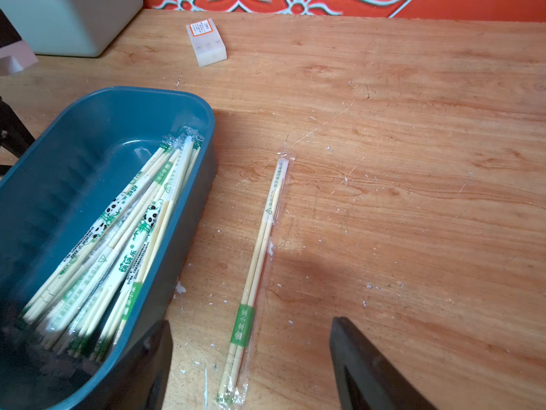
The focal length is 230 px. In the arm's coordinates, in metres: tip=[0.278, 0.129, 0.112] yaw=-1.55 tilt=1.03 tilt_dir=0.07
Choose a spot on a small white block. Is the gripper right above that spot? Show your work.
Small white block: pixel (208, 46)
Where the gripper would land: (262, 343)
Offset right in the image ≈ -0.080 m
Offset up in the image ≈ 0.379 m
Image right, in the arm's axes = (cos(yaw), sin(yaw)) = (cos(-1.55), sin(-1.55)) = (0.021, -1.000)
Image up, in the arm's axes = (-sin(yaw), cos(yaw)) = (1.000, 0.021)
Move = offset right × image right + offset up × image up = -0.080 × (0.021, -1.000) + 0.379 × (1.000, 0.021) = (0.377, 0.088) m
Goal = tip + move = (0.278, 0.129) + (0.377, 0.088) = (0.655, 0.217) m
Distance to move = √(0.377² + 0.088²) = 0.387 m
Lined up (within 0.02 m)? 0.387 ≥ 0.02, so no
